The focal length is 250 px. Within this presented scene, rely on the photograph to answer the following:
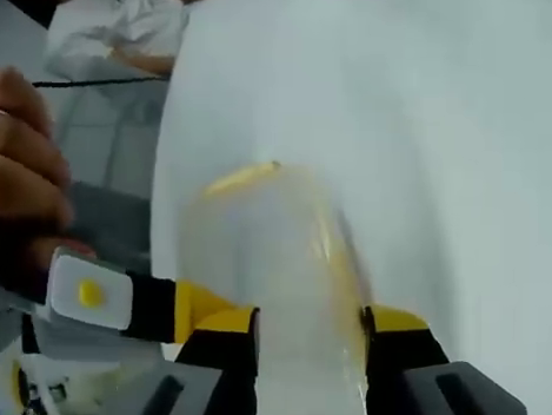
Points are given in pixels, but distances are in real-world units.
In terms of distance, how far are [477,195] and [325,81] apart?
0.185 metres

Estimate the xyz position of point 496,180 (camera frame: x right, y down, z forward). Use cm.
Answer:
(18.0, -1.9, 14.6)

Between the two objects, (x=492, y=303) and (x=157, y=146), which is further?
(x=157, y=146)

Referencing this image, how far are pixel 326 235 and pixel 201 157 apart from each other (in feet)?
0.570

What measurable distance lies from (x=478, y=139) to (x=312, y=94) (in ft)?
0.556

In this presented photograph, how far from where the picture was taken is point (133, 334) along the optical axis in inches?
2.84

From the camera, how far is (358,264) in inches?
7.36

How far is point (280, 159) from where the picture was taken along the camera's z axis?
9.30 inches

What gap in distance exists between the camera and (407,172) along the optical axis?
0.183m

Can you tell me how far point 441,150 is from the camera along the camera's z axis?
17.2cm

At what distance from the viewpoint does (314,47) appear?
0.250 metres

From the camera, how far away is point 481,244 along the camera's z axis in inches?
5.70

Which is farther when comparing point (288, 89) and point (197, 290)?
point (288, 89)

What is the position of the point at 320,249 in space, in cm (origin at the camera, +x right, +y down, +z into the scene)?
(3.6, 3.5, 20.3)

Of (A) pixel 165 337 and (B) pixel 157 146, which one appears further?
(B) pixel 157 146

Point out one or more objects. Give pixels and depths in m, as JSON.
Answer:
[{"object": "container", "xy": [283, 254], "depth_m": 0.216}]

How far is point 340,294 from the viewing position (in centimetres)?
18.8

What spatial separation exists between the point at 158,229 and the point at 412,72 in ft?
1.122
